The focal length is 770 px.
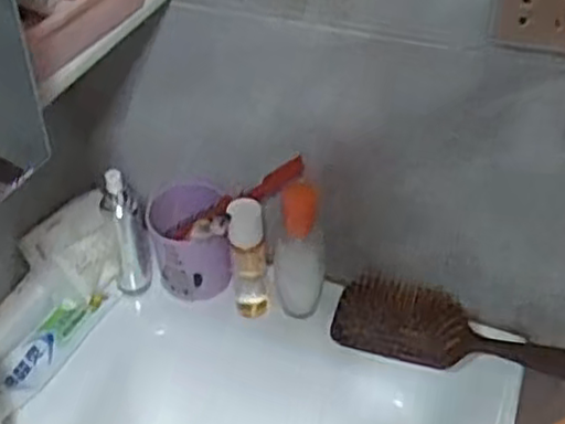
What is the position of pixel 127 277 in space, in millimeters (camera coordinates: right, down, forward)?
(-166, 70, 834)

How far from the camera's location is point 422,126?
686 mm

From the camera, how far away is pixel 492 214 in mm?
728

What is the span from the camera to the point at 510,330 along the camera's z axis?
2.634 feet

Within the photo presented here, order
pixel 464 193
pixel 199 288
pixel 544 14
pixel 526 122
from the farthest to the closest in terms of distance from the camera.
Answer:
pixel 199 288 > pixel 464 193 > pixel 526 122 > pixel 544 14

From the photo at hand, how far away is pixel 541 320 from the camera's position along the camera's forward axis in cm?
79.1

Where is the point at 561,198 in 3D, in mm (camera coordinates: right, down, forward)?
(245, -13, 694)

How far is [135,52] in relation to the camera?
2.472 feet

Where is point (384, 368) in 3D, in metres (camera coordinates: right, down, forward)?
(0.097, 0.148, 0.762)

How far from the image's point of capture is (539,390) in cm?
75.7

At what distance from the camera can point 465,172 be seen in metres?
0.704

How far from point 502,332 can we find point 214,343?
0.932 ft

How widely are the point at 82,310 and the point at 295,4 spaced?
386mm

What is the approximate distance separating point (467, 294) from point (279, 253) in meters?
0.193

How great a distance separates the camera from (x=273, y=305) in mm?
807

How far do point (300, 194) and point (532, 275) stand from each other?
0.235m

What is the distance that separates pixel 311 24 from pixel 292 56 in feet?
0.133

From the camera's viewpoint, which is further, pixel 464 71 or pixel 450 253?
pixel 450 253

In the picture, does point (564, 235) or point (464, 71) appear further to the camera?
point (564, 235)

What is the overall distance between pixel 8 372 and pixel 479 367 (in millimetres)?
449

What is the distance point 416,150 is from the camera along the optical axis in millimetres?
707

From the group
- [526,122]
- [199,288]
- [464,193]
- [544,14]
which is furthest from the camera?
[199,288]

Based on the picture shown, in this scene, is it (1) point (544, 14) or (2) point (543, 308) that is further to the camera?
(2) point (543, 308)
